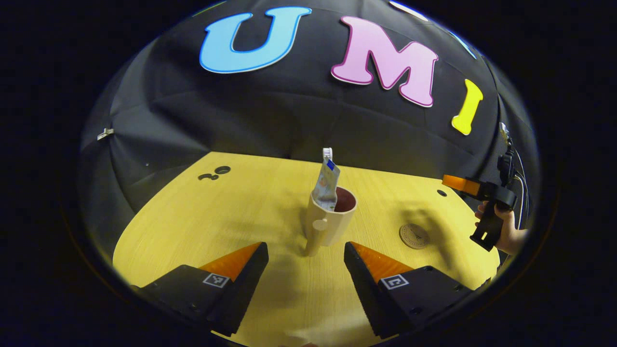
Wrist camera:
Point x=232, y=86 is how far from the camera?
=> ~33.2 centimetres.
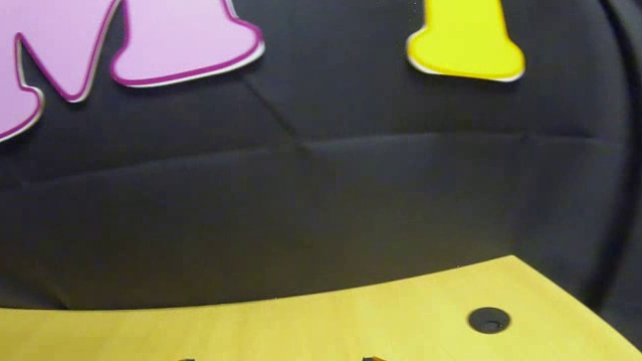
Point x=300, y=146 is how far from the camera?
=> ~33.4 centimetres.
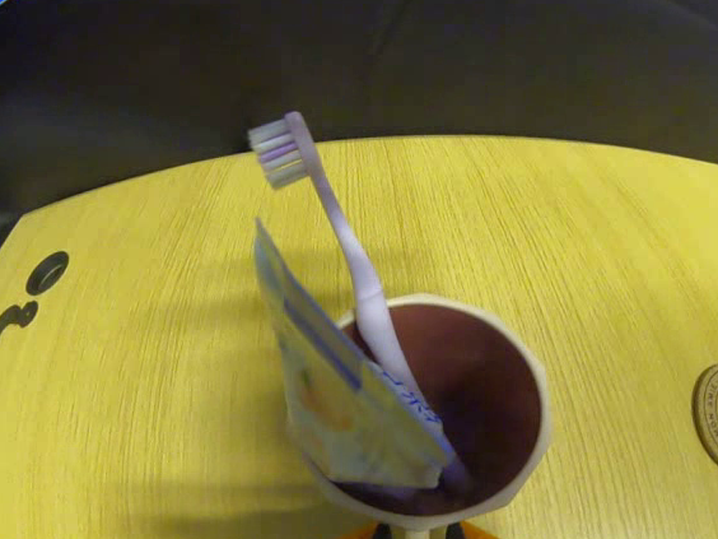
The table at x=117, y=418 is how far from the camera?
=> ~20.2 centimetres.
